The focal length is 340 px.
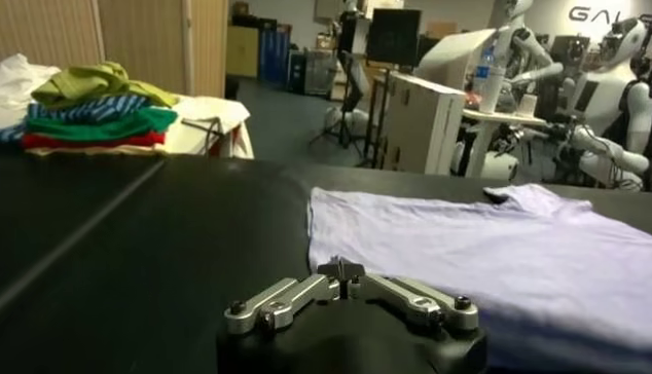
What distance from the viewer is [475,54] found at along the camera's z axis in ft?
7.81

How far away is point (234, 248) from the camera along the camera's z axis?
15.57 inches

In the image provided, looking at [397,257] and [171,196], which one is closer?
[397,257]

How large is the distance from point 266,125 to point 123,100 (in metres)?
3.33

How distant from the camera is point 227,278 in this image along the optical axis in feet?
1.14

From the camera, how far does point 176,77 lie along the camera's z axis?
2.00 meters

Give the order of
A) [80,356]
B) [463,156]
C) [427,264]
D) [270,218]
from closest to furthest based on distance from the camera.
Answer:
1. [80,356]
2. [427,264]
3. [270,218]
4. [463,156]

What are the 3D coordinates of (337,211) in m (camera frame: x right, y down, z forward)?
(0.017, 0.036, 0.503)

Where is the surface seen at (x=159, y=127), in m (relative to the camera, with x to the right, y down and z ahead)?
(-0.345, -0.122, 0.701)

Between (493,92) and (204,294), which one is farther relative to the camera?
(493,92)

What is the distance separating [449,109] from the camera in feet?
4.42

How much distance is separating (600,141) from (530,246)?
153.6 cm

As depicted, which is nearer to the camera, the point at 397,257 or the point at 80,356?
the point at 80,356

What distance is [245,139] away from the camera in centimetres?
125.7

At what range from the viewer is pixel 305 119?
14.446 feet

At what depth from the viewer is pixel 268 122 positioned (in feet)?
13.46

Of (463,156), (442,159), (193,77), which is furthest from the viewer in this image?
(463,156)

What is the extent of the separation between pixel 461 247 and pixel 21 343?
0.45m

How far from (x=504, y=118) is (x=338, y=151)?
80.09 inches

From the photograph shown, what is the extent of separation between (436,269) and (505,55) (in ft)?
9.74

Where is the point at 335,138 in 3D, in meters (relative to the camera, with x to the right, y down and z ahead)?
(0.109, -0.546, 3.805)

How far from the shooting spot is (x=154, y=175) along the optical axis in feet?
1.83

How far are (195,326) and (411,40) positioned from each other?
7.176ft
